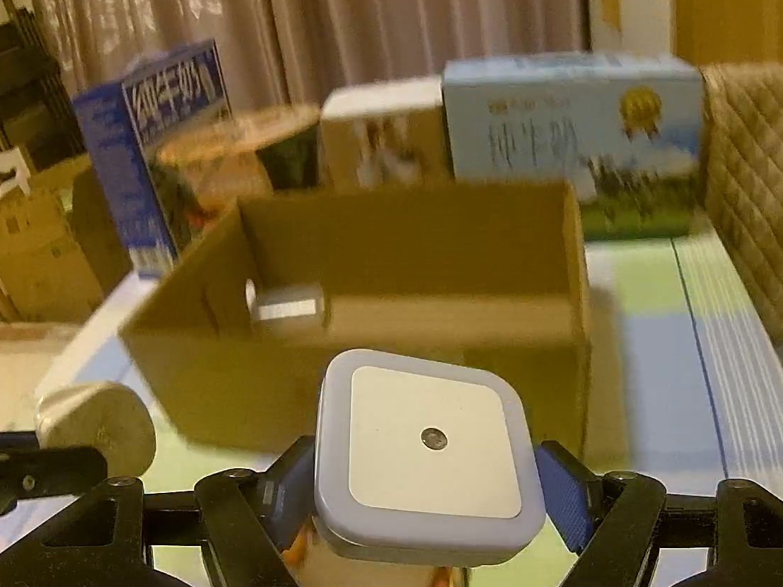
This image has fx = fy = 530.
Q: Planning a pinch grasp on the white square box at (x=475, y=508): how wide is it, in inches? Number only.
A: 2.1
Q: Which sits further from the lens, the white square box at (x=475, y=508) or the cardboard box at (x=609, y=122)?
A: cardboard box
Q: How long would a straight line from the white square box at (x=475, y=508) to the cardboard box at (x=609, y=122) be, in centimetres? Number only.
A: 47.5
